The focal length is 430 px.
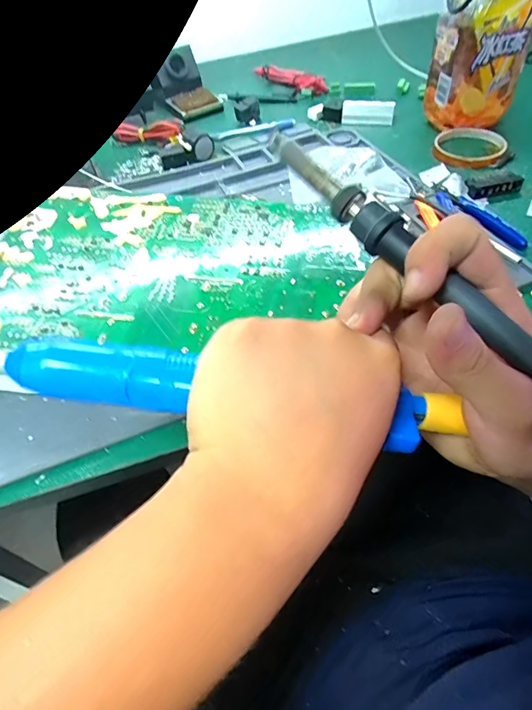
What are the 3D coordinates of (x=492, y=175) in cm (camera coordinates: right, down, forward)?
(25.0, -19.8, 47.6)

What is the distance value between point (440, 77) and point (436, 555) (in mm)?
555

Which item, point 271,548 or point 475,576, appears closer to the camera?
point 271,548

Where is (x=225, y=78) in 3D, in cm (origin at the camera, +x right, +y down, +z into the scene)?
(-7.5, -51.8, 80.8)

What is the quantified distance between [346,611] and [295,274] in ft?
1.024

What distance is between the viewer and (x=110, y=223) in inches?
15.88

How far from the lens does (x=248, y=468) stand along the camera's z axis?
0.150m

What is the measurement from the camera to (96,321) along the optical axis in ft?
1.093

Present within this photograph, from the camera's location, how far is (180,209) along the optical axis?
0.413 metres

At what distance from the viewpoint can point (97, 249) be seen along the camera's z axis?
0.383 metres

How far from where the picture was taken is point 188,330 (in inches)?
12.79

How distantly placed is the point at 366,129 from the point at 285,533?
621mm

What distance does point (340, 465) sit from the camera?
157mm

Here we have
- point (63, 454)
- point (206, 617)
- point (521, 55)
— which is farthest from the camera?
point (521, 55)

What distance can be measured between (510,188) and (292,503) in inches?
18.75

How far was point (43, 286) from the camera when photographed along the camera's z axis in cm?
35.6

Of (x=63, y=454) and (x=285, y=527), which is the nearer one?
(x=285, y=527)

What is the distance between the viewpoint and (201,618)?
0.127 metres

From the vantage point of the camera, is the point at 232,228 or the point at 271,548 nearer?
the point at 271,548

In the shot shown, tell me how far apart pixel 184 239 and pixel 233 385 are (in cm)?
26.1

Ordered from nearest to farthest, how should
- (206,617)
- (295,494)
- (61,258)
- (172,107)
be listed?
(206,617) < (295,494) < (61,258) < (172,107)

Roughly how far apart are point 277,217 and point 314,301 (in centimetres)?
10.9

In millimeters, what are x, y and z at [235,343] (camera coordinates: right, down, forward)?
(-12, -4, 167)
